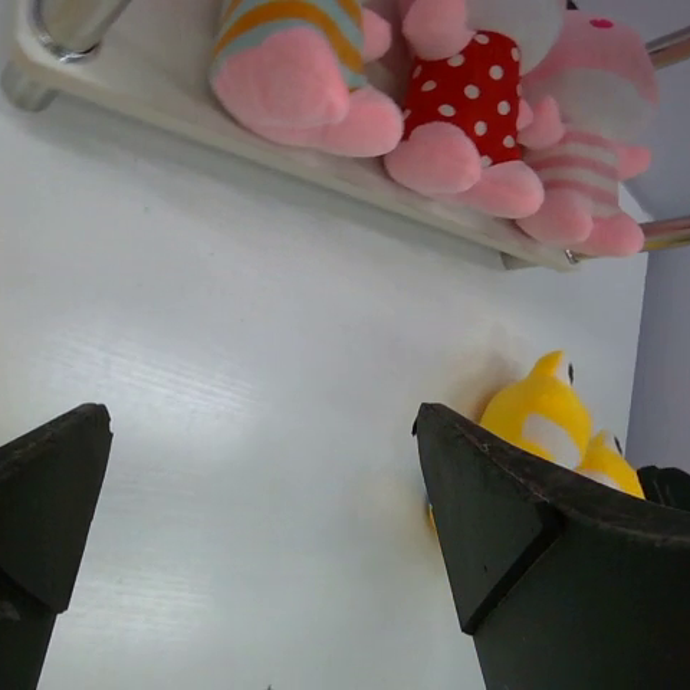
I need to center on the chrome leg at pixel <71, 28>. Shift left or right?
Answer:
left
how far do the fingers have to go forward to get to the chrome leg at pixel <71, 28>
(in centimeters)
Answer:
about 15.2 centimeters
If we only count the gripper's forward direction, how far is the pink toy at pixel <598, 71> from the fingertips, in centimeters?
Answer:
about 32.0 centimeters
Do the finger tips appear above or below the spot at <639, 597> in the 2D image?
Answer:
above
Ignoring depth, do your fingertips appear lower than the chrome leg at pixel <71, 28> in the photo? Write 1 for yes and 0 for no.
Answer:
1
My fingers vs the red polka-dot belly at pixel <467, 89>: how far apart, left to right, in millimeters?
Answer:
right by 108 millimeters
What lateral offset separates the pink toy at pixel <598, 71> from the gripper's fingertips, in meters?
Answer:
right by 0.229 meters
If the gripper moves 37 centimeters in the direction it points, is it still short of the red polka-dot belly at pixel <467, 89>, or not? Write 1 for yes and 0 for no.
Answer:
0
